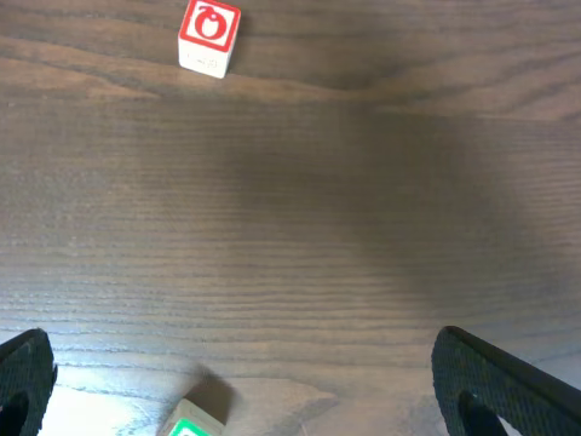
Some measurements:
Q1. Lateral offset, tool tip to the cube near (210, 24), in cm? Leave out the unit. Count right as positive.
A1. -1.7

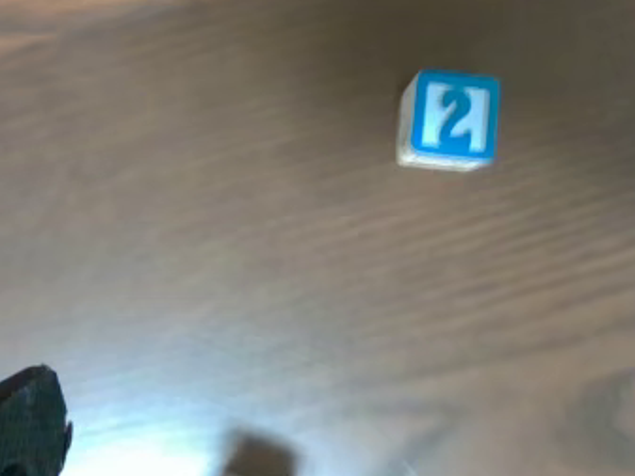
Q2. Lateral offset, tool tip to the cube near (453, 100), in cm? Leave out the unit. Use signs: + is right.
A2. 3.4

